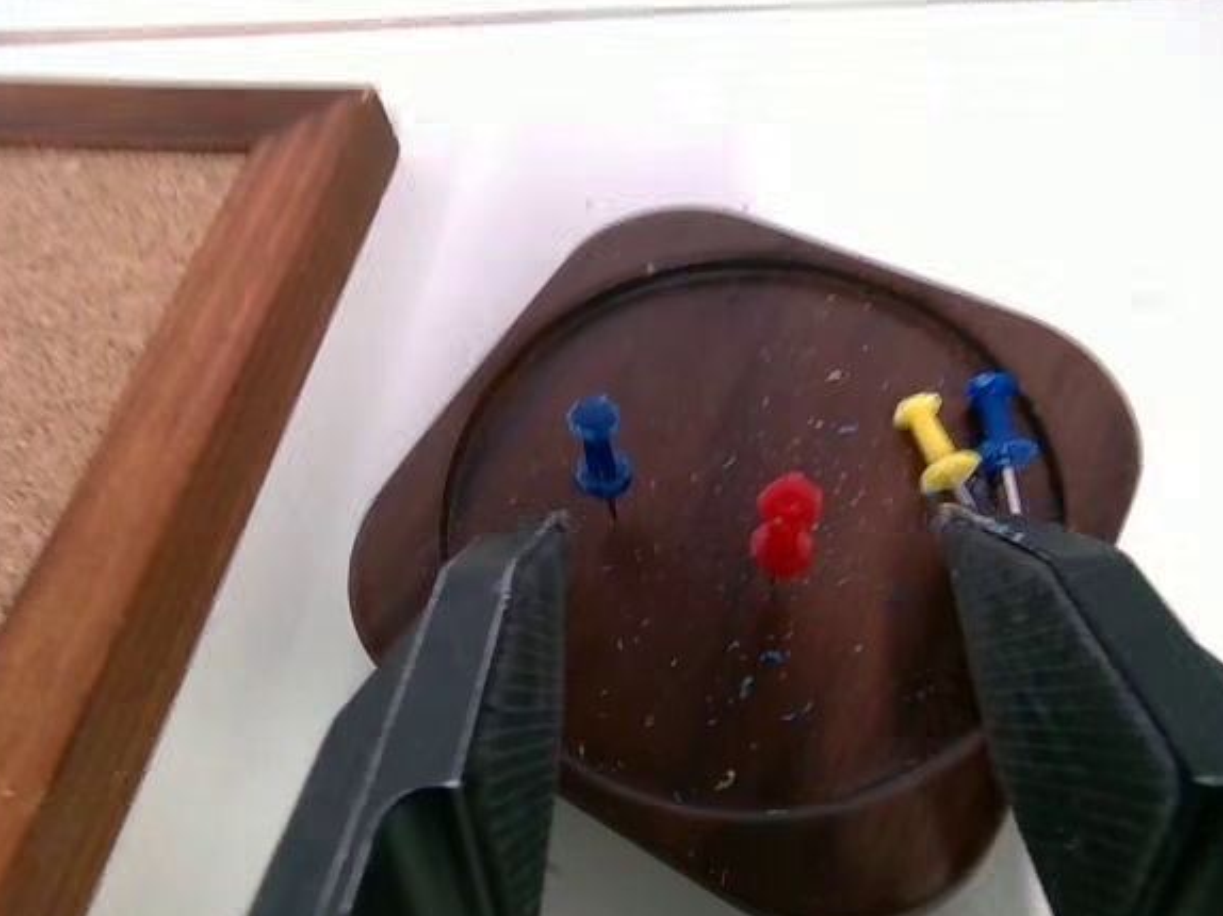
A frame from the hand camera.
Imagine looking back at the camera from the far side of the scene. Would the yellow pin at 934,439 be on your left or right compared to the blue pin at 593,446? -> Left.
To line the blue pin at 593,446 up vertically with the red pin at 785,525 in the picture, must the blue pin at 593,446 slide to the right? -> Yes.
